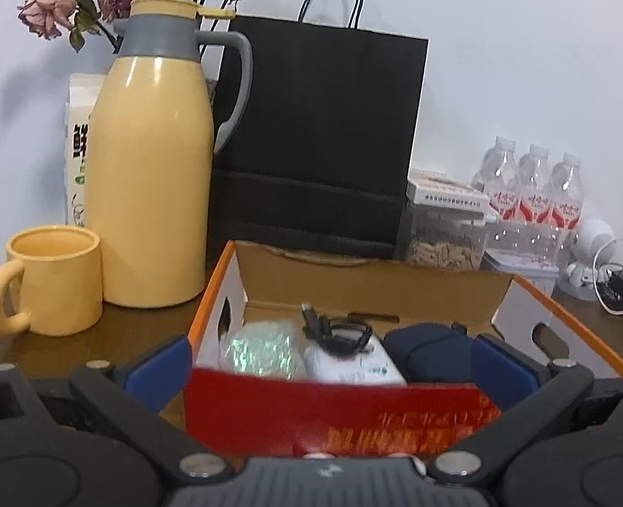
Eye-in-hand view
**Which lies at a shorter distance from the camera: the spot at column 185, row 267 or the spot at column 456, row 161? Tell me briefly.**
the spot at column 185, row 267

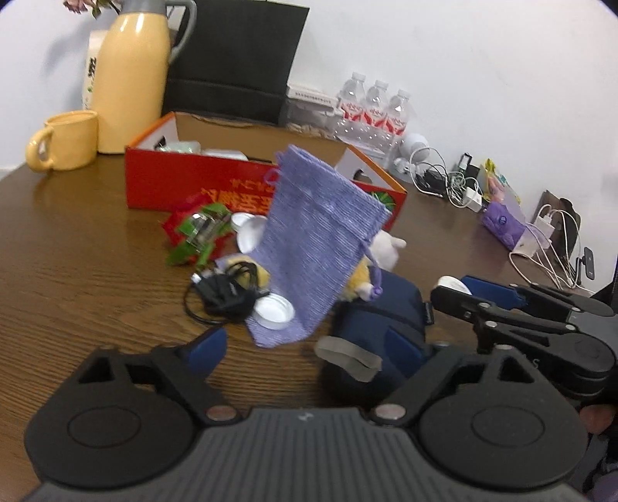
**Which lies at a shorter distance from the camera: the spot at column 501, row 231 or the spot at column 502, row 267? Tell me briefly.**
the spot at column 502, row 267

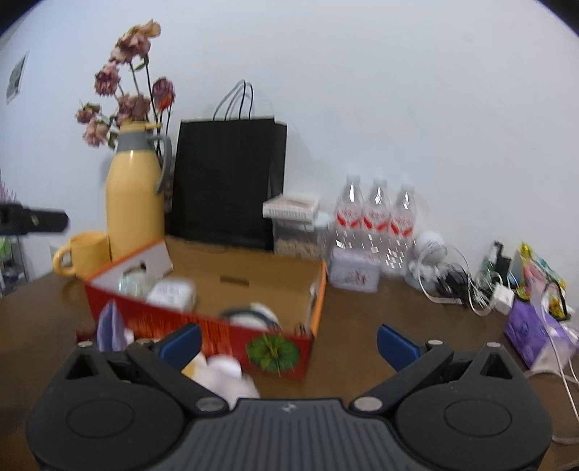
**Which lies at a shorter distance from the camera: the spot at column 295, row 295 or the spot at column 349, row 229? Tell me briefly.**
the spot at column 295, row 295

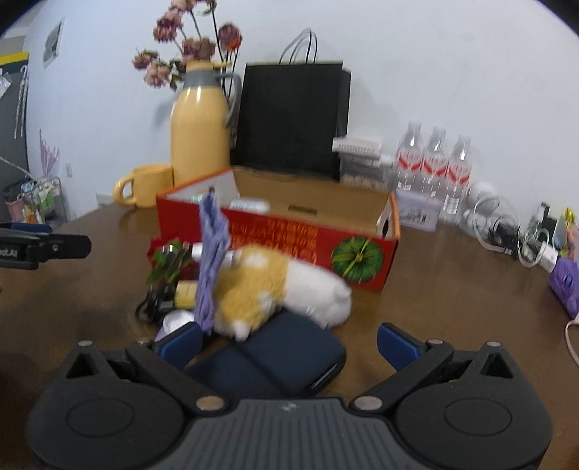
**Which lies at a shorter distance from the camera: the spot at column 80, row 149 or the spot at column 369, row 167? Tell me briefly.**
the spot at column 369, row 167

